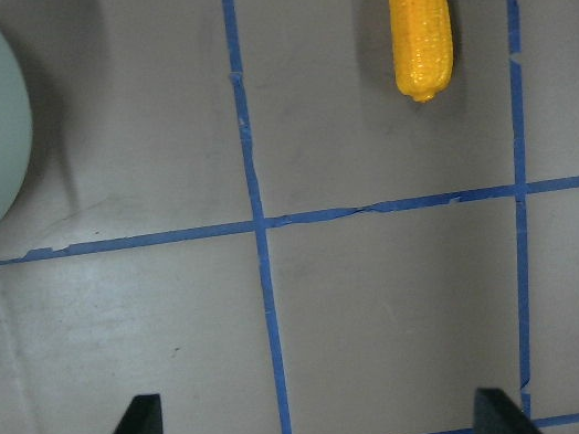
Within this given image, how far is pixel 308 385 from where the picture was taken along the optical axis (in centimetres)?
49.3

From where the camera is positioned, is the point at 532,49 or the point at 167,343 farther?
the point at 167,343

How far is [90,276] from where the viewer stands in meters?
0.464

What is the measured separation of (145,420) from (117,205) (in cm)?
34.9

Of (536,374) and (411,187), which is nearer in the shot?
(411,187)

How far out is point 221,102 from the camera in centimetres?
43.6

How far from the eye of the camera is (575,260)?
1.560 feet

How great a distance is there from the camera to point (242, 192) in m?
0.453

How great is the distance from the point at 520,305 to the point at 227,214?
0.287 meters

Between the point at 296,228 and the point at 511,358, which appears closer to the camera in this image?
the point at 296,228

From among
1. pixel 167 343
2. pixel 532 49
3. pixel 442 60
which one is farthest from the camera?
pixel 167 343

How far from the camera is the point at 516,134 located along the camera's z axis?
45.0cm

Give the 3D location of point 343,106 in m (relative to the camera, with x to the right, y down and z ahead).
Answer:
(0.046, -0.095, 0.440)

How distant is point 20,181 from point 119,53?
0.134m

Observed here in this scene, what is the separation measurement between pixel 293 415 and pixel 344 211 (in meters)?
0.208

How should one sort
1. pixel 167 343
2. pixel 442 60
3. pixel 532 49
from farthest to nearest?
pixel 167 343 > pixel 532 49 > pixel 442 60

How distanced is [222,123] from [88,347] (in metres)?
0.246

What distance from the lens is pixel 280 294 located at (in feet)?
1.553

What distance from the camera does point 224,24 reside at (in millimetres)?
423

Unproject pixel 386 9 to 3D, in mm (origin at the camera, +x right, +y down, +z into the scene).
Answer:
(80, -173, 426)

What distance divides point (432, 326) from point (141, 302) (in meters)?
0.273

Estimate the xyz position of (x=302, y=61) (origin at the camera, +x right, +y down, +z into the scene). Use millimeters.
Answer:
(11, -132, 431)

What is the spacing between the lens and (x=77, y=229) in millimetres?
455
